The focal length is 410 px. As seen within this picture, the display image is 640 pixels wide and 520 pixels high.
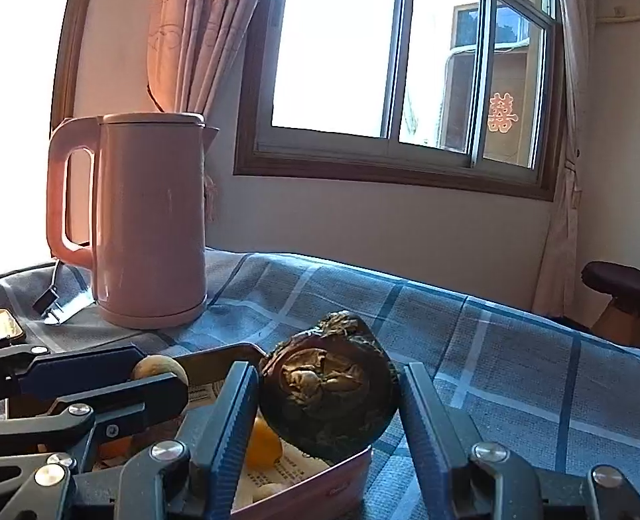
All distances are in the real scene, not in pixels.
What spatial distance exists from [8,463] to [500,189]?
2031mm

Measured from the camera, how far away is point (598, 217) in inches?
80.58

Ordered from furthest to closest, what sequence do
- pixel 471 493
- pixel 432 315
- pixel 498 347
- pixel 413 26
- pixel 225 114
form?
pixel 413 26 → pixel 225 114 → pixel 432 315 → pixel 498 347 → pixel 471 493

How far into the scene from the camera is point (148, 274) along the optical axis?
1.336 feet

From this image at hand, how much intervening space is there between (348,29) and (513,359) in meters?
1.335

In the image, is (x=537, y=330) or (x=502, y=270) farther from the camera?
(x=502, y=270)

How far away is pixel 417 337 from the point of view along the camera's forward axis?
394 mm

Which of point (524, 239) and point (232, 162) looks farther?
point (524, 239)

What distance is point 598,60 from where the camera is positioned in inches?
74.00

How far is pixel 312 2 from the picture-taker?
1.202 metres

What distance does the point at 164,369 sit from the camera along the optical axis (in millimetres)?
153

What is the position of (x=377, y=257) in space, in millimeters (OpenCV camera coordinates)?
(220, -11, 1543)

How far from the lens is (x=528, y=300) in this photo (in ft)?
7.288

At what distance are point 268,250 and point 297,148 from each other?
0.348 meters

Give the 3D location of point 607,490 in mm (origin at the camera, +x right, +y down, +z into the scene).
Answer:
(57, 45, 56)

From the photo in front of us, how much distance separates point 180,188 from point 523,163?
2129 millimetres

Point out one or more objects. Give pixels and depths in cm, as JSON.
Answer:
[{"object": "dark mangosteen", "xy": [329, 394], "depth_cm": 10.7}]

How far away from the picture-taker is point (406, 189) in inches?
59.99
